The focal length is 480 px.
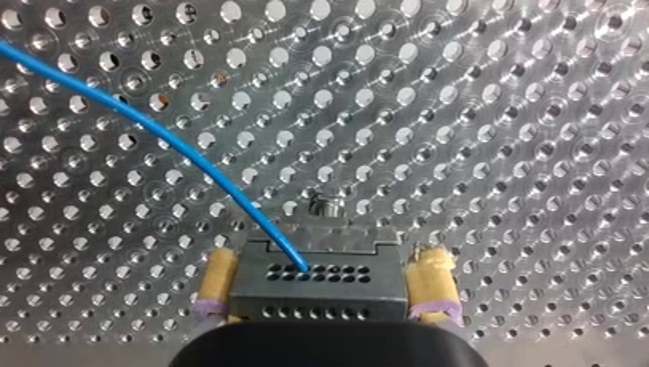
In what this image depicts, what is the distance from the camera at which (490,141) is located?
25.4 cm

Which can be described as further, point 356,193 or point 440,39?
point 356,193

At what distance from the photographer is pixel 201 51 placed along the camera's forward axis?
0.774 ft

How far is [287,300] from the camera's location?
0.118m

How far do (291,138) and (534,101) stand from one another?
126 millimetres

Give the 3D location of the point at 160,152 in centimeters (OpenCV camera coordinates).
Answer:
(-8.8, -1.7, 25.8)

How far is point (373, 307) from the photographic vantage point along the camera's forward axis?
0.386 feet

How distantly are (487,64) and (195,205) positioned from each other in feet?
0.563

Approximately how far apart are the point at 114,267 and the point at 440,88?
8.34 inches

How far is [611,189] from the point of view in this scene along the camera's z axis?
0.265 m

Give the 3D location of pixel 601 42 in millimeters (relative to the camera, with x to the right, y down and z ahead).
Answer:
(133, -67, 232)

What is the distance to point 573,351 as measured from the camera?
0.314m

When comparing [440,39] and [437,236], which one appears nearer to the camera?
[440,39]

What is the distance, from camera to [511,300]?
296mm

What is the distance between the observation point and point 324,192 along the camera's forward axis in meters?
0.267

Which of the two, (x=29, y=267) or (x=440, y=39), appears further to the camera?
(x=29, y=267)

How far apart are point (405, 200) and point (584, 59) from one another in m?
0.111

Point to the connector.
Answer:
(319,292)
